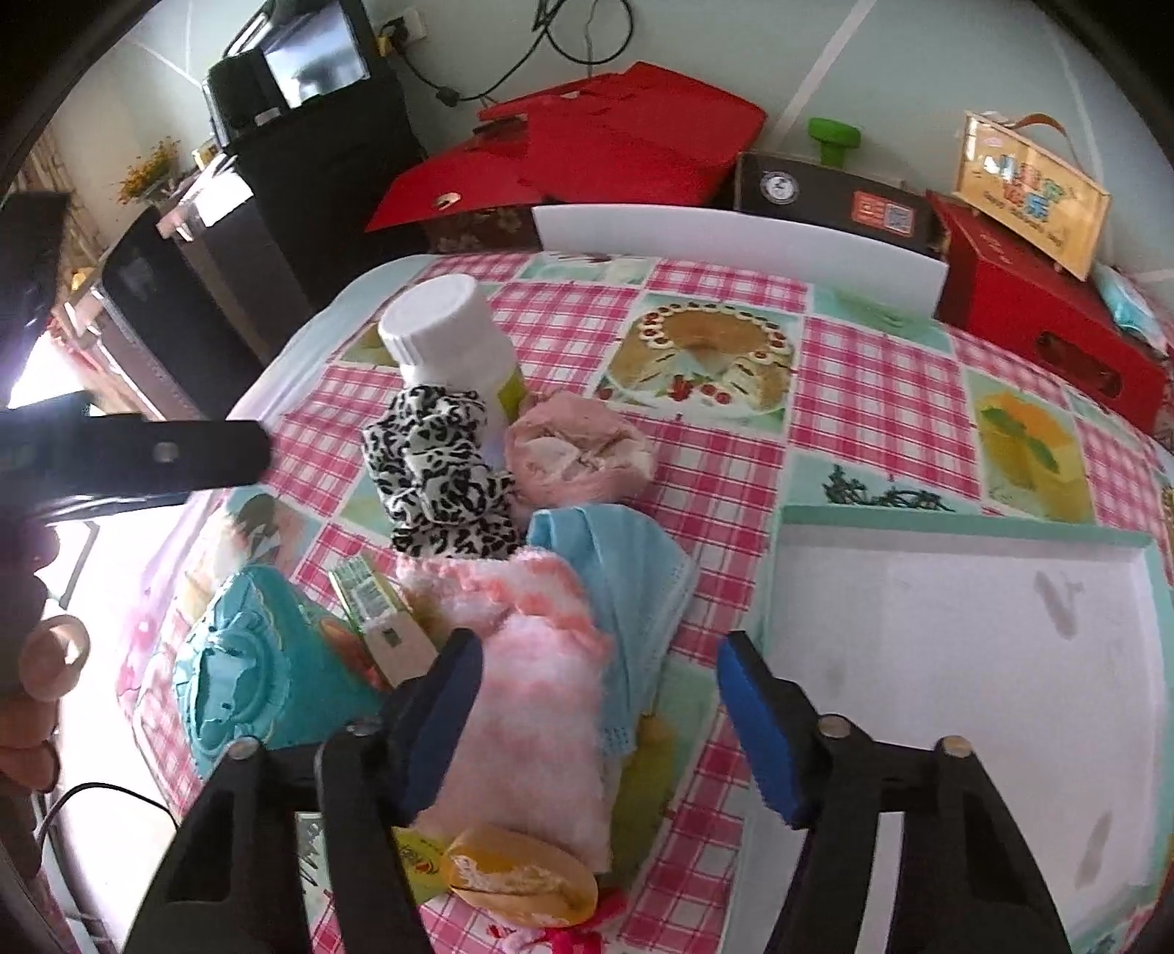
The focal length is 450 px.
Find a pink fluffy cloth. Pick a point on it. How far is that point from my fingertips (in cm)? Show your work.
Where the fingertips would meet: at (599, 641), depth ≈ 12.9 cm
Pink fluffy cloth: at (572, 452), depth ≈ 18.5 cm
Ahead = object depth - fingertip depth = 18.5 - 12.9 = 5.6 cm
Right of the fingertips ≈ -1.0 cm
Down from the fingertips ≈ -6.3 cm
Straight-line distance = sqrt(ahead^2 + right^2 + down^2) = sqrt(5.6^2 + (-1.0)^2 + (-6.3)^2) = 8.5 cm
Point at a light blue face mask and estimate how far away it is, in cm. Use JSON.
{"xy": [637, 577], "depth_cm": 15.9}
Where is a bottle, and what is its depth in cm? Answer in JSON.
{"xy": [442, 336], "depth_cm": 17.0}
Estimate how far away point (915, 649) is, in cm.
15.5
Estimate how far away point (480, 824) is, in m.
0.111
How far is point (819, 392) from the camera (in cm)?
23.9
